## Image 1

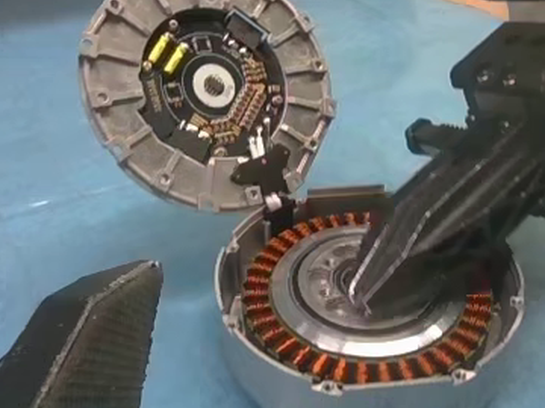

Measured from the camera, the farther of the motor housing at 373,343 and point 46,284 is point 46,284.
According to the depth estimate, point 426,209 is 16.7 cm from the camera.
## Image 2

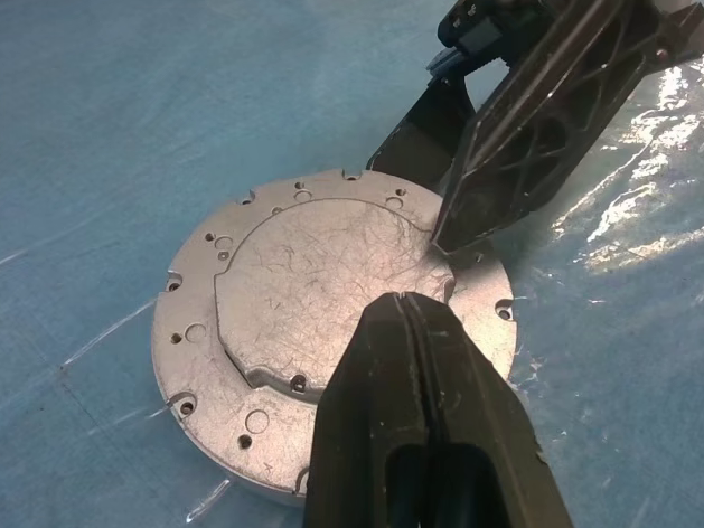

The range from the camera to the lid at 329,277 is 11.8 cm.
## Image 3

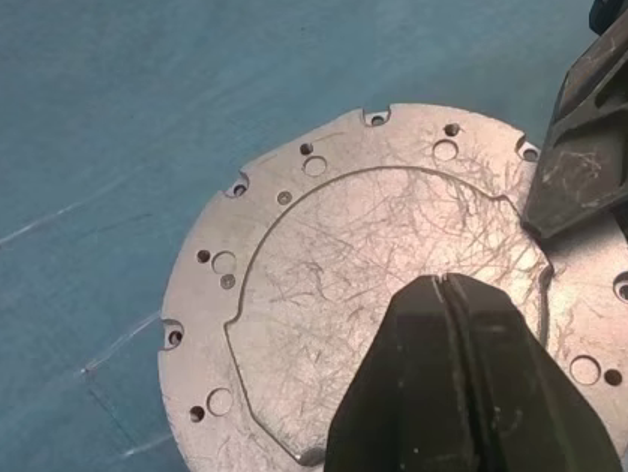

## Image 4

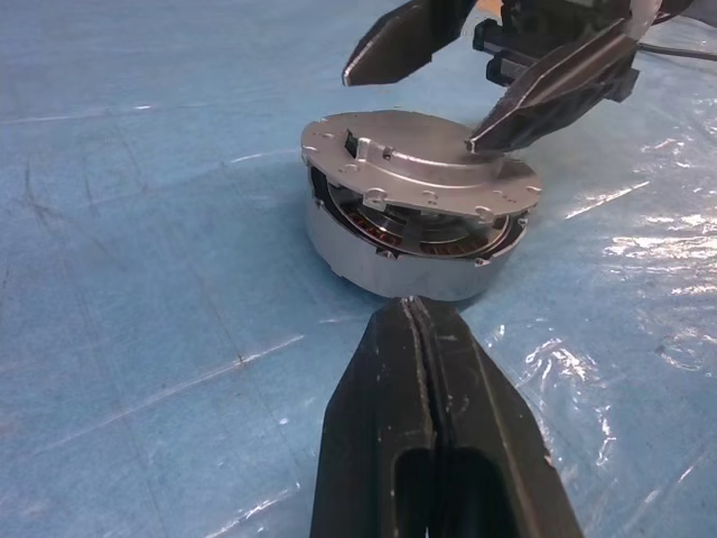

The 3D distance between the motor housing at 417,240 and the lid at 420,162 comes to 2.7 cm.
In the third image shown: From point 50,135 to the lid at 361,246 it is 14.0 cm.
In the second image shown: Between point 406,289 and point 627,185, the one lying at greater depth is point 627,185.
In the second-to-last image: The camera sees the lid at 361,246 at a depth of 11.8 cm.
